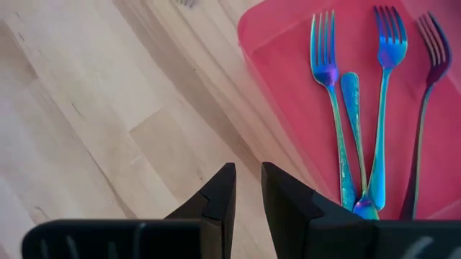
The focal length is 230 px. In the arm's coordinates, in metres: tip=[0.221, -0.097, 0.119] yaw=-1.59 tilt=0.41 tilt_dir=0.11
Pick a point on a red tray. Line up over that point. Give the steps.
Red tray: at (266, 50)
Going straight down, the gripper lands at: (246, 155)
Gap right in the image ≈ 0.020 m
Gap up in the image ≈ 0.107 m
Image right, in the arm's axes = (cos(yaw), sin(yaw)) = (cos(-1.59), sin(-1.59)) = (-0.019, -1.000)
Image up, in the arm's axes = (-sin(yaw), cos(yaw)) = (1.000, -0.019)
Move = gap right × image right + gap up × image up = 0.020 × (-0.019, -1.000) + 0.107 × (1.000, -0.019) = (0.107, -0.022) m
Target = tip + move = (0.221, -0.097) + (0.107, -0.022) = (0.328, -0.119) m
Distance to move = √(0.107² + (-0.022)²) = 0.109 m
Already lined up (within 0.02 m)? 0.109 ≥ 0.02, so no
